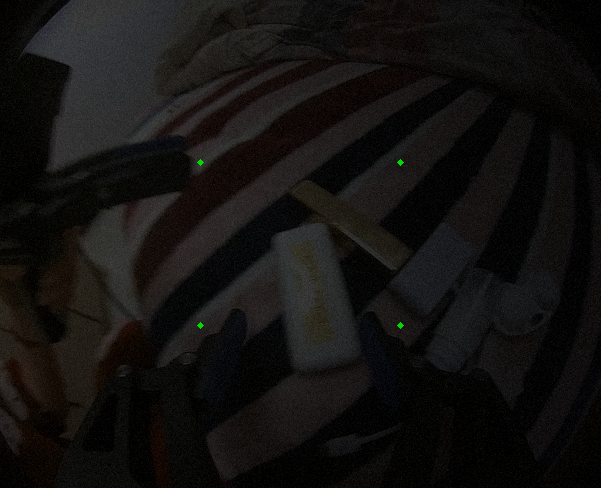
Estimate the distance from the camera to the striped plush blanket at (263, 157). 20.0 cm
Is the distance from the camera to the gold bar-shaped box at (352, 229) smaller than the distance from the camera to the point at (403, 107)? Yep
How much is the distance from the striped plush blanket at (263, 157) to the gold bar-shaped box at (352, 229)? 12.3 cm
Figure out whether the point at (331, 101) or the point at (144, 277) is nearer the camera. The point at (144, 277)
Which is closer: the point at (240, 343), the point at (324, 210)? The point at (240, 343)
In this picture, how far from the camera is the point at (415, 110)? 18.3 cm
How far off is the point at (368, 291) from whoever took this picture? 12.3 cm
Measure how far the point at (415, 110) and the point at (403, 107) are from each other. 1.3 cm
